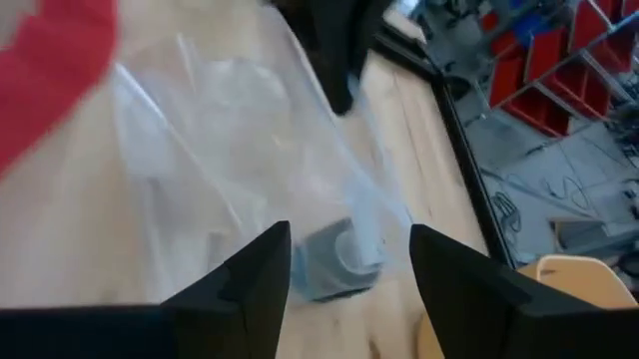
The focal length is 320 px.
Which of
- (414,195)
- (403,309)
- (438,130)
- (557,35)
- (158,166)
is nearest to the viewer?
(158,166)

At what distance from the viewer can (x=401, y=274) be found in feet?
1.011

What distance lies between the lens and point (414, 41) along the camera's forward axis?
55.8 centimetres

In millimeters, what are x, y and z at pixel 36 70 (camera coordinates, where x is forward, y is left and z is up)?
(198, 178, 69)

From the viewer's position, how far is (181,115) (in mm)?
252

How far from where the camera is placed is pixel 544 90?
8.642ft

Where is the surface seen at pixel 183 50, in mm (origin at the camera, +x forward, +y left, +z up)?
(283, 122, 115)

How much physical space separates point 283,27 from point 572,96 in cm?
318.9

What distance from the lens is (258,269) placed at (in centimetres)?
7.1

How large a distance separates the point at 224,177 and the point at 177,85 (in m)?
0.088

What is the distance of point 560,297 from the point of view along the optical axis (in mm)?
63

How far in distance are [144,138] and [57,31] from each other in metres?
0.093

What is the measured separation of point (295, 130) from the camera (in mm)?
316

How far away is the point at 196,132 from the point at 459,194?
351mm

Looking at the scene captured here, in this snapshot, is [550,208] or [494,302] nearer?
[494,302]

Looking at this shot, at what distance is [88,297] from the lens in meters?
0.168

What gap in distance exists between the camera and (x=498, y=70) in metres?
2.841

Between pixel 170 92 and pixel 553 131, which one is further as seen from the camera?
pixel 553 131

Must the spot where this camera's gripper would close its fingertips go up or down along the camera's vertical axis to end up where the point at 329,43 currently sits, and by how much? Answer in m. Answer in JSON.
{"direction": "up", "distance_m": 0.089}

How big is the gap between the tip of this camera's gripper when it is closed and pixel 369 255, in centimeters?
12.5

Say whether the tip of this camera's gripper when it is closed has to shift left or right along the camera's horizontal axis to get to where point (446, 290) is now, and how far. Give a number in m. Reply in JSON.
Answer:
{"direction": "right", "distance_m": 0.021}

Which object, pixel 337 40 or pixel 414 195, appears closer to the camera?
pixel 337 40

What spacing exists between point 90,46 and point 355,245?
0.239 meters

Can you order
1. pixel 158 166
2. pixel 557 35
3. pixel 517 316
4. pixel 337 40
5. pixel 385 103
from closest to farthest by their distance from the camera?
pixel 517 316
pixel 337 40
pixel 158 166
pixel 385 103
pixel 557 35

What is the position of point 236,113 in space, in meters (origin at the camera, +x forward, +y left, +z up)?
(0.284, 0.076, 0.060)

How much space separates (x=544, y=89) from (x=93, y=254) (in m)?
3.230

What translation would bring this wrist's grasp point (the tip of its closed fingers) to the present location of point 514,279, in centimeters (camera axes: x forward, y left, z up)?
(-4.0, -3.1, -0.3)
